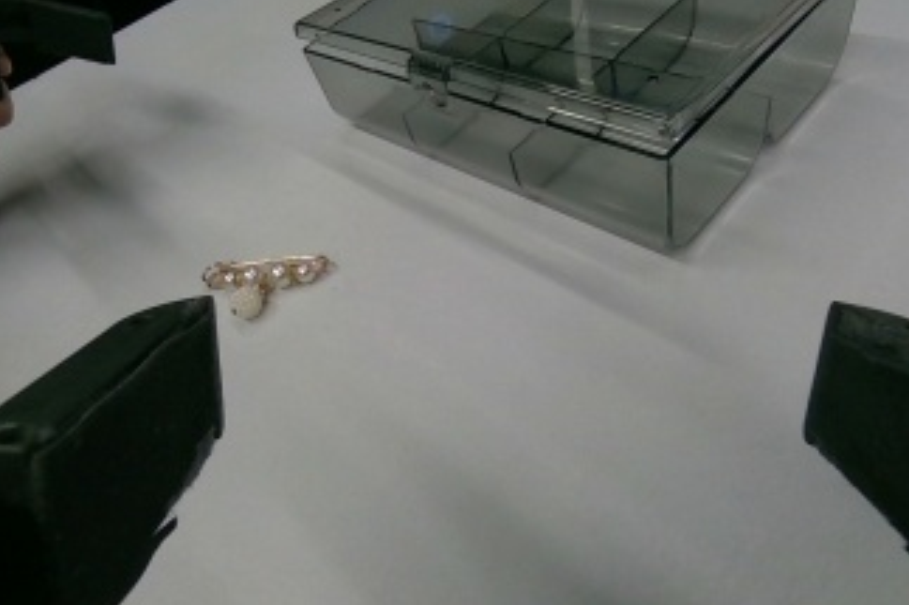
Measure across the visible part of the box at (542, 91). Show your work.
True size ≈ 20.3 cm
Endpoints: (325, 91), (820, 91)
Size in the image = 820 − 325 = 495 px
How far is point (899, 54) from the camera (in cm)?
23.1
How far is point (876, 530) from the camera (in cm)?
13.1
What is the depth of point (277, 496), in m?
0.18
